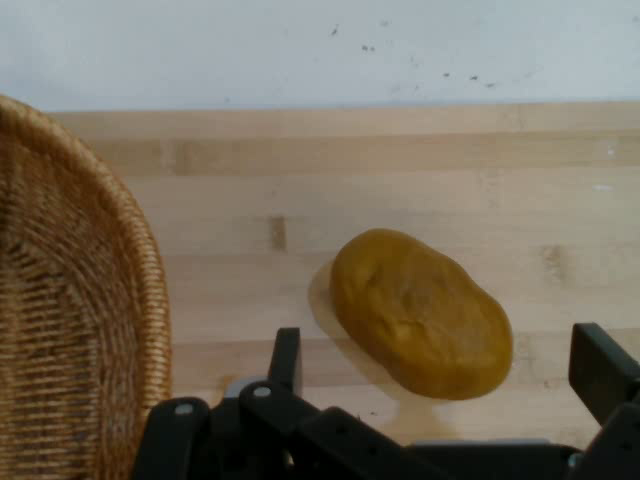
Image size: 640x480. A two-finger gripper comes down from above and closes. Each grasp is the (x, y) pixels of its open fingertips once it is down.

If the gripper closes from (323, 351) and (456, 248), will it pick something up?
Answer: Yes

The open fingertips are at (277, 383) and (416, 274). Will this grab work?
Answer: No

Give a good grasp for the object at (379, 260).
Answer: [[374, 400], [449, 252]]

